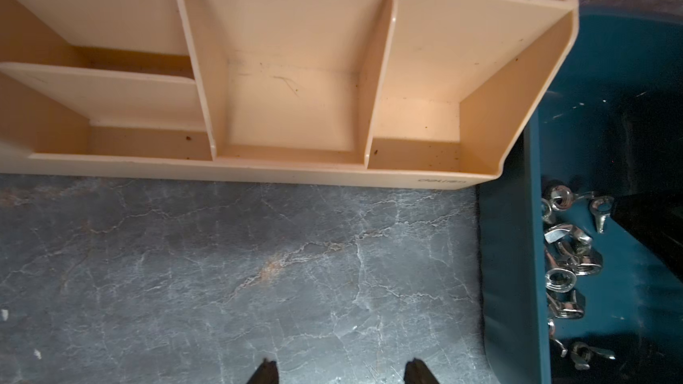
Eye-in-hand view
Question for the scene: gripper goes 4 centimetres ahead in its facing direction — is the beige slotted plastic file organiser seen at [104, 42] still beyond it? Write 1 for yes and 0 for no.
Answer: 1
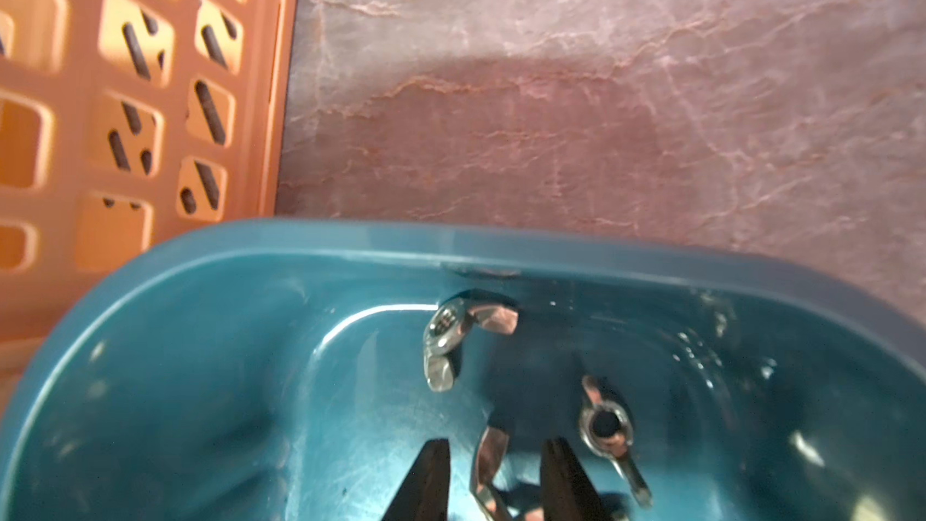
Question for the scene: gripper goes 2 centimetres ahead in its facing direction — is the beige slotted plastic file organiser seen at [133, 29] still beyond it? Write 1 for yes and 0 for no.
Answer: 1
